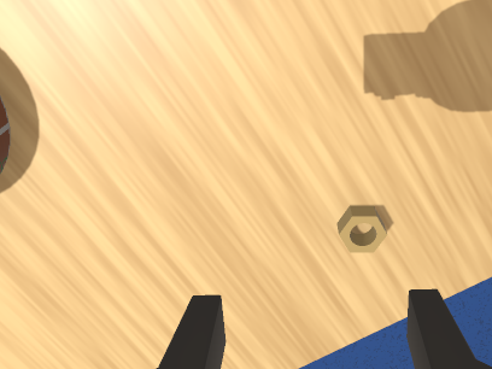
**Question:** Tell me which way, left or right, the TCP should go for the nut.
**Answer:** right

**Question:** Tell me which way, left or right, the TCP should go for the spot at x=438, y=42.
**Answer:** right

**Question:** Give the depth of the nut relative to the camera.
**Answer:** 0.255 metres

